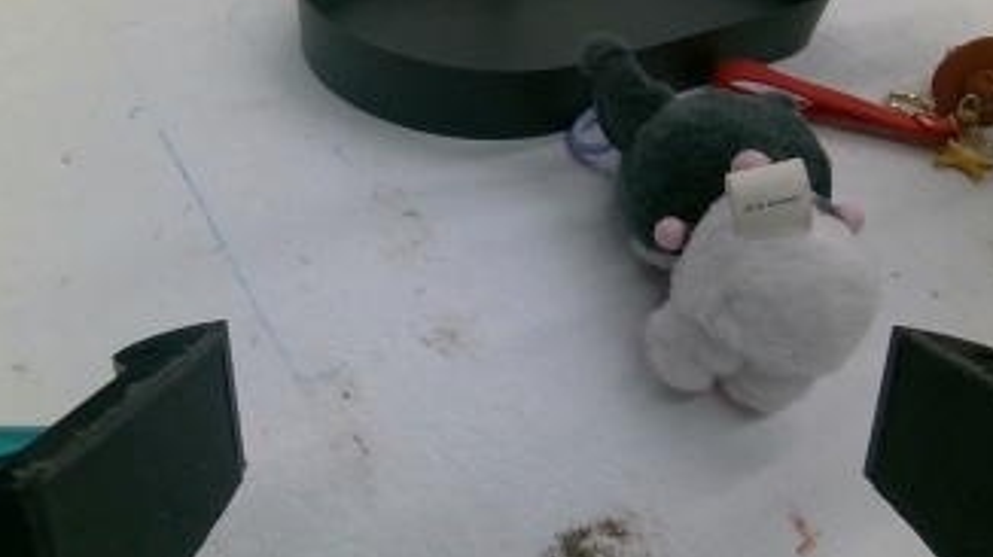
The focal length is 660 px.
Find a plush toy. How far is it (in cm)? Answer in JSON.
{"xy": [763, 321], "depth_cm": 15.7}
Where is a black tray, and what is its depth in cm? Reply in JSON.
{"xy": [446, 31], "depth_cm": 31.4}
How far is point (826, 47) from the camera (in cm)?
35.6
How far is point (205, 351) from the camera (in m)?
0.081
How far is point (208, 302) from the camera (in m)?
0.195
